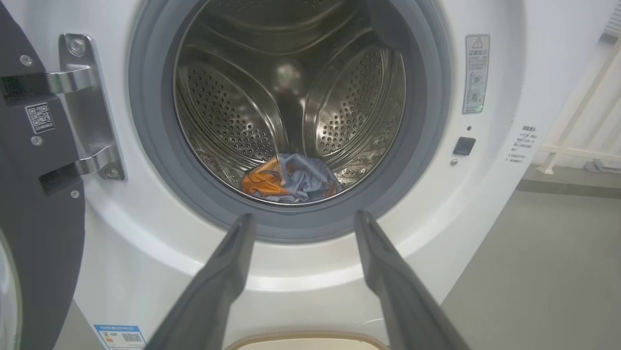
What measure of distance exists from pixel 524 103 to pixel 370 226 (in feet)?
0.978

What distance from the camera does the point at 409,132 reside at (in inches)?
12.55

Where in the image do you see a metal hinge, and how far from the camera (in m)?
[86,106], 0.233 m

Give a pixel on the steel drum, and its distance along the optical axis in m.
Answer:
[291,95], 0.603 m

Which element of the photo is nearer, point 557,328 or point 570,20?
point 570,20

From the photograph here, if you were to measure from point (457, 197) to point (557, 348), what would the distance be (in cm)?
60.9

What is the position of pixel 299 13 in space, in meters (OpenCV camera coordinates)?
(-0.022, -0.321, 0.523)

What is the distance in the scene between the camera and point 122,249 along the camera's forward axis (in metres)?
0.306

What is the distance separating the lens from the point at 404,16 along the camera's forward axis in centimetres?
23.7

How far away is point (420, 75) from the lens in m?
0.274

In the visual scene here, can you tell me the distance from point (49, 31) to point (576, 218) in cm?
178.7

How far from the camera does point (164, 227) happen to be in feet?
1.046

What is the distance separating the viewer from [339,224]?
0.353 metres

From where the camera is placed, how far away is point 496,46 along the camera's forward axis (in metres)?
0.260

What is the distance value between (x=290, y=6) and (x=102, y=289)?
22.78 inches

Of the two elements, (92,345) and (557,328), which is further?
(557,328)

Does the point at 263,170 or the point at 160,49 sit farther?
the point at 263,170

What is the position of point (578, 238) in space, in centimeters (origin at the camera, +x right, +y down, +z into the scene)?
(112.5, 26.5, 99.0)

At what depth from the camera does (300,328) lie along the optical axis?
433 millimetres
